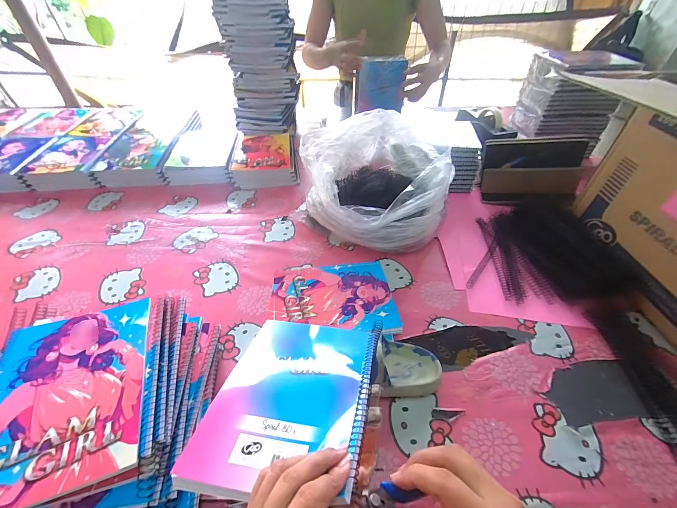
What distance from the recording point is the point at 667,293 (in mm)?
474

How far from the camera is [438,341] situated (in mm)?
478

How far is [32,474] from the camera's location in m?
0.27

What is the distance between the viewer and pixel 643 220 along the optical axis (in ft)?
1.67

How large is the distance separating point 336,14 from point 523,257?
1081mm

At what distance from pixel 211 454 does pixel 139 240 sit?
1.743 ft

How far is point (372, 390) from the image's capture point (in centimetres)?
31.1

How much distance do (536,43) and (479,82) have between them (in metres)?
0.31

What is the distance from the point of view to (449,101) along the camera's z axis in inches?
69.73

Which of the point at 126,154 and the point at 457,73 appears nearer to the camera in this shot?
the point at 126,154

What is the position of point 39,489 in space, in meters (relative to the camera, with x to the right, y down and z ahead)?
(-0.252, 0.199, 0.259)

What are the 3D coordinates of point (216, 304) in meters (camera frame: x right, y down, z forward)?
(-0.210, 0.086, 0.529)

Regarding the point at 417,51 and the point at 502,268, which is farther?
the point at 417,51

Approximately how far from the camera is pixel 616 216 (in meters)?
0.55

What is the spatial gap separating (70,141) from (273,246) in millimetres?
710

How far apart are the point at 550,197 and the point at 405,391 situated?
543mm

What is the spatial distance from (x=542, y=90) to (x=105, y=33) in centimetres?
223.7

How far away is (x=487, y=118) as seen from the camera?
2.927 feet

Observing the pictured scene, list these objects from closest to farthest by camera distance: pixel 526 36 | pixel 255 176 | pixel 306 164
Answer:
pixel 306 164, pixel 255 176, pixel 526 36

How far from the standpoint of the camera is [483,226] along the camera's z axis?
67.1cm

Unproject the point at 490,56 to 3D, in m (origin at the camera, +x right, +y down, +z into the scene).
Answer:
(0.801, -1.038, 1.619)

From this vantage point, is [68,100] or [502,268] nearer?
[502,268]

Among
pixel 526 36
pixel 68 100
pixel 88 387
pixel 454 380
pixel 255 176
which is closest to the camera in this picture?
pixel 88 387
